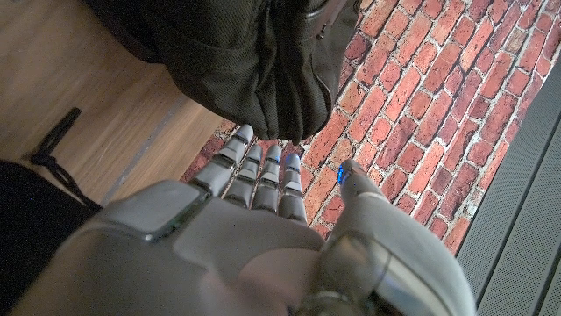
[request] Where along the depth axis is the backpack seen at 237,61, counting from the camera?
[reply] 0.139 metres.
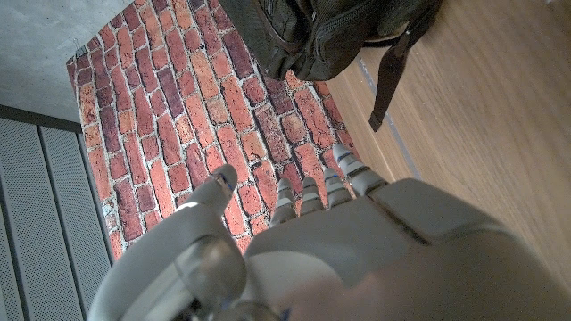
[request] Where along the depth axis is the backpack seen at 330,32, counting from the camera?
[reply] 0.177 metres.
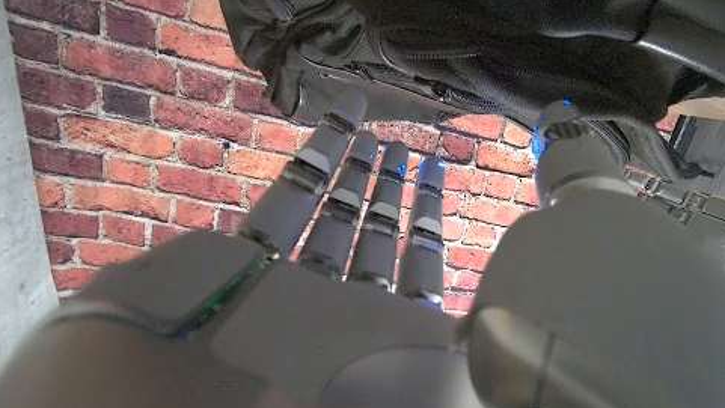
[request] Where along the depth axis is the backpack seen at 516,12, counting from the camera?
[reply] 0.131 metres.
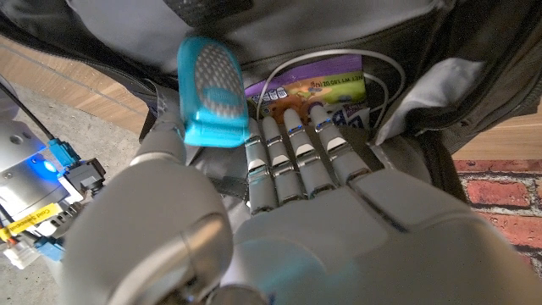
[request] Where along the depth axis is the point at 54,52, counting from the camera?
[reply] 0.159 metres.
